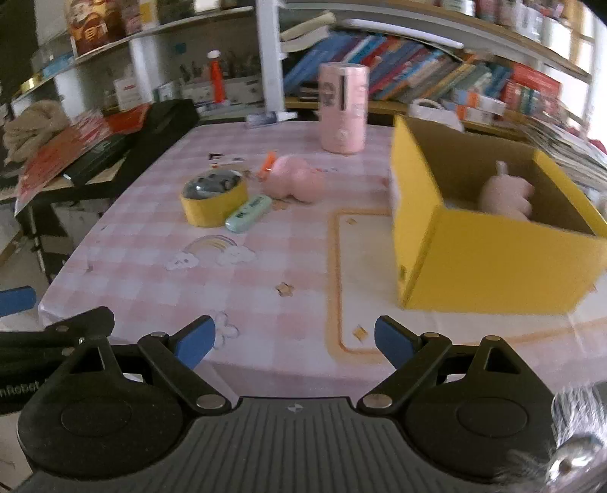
A gripper closing on the tape roll at x=203, y=211 needs an opening of about 8.6 centimeters.
For the tape roll at x=203, y=211 versus the yellow cardboard box at x=458, y=259, closer to the camera is the yellow cardboard box.
